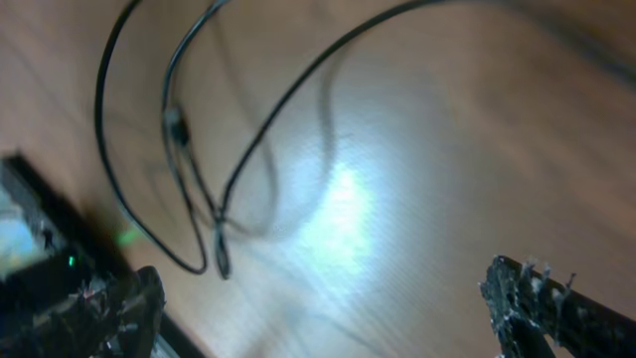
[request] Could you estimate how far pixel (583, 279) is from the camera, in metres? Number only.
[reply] 0.185
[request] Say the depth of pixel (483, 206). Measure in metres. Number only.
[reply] 0.200
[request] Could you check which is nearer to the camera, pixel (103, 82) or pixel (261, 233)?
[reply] pixel (261, 233)
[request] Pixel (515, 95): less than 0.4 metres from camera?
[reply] yes
